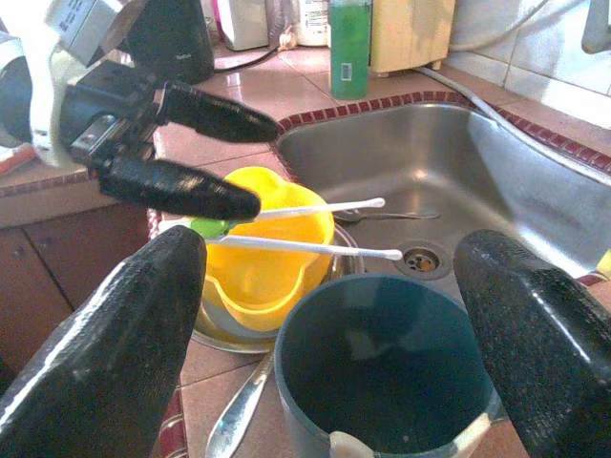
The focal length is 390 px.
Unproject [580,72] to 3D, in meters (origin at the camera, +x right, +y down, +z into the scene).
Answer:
(0.364, -0.202, 0.507)

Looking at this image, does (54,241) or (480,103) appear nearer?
(480,103)

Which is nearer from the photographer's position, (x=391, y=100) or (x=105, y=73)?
(x=105, y=73)

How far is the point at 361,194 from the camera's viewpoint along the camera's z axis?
65.8 cm

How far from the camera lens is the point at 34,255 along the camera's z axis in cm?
79.1

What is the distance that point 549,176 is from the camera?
19.04 inches

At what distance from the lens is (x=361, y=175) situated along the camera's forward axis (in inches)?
25.87

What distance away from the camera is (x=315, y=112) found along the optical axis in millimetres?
593

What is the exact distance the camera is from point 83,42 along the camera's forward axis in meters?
0.182

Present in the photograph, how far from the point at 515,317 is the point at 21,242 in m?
0.922

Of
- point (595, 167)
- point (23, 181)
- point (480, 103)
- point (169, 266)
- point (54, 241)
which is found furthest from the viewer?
point (54, 241)

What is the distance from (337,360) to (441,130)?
0.521 metres

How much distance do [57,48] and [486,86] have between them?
0.631m

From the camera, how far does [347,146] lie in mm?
621

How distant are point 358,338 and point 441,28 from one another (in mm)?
633

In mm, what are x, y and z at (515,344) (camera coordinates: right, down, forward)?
(40, 23, 73)

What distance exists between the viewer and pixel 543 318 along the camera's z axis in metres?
0.065

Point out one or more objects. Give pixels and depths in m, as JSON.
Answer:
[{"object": "spoon", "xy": [239, 415], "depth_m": 0.193}]
